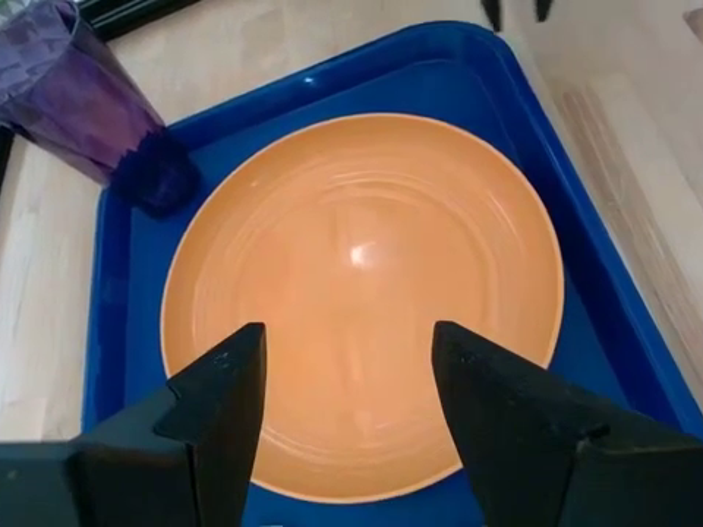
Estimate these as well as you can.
- Is the point at (529, 253) more distant from the camera than 15 centimetres? True or false?
- True.
- Compare the depth of the point at (327, 76) and the point at (445, 179). Which is farther?
- In this photo, of the point at (327, 76) and the point at (445, 179), the more distant one is the point at (327, 76).
- The point at (220, 54) or the point at (334, 210), which one's closer?
- In the comparison between the point at (334, 210) and the point at (220, 54), the closer to the camera is the point at (334, 210).
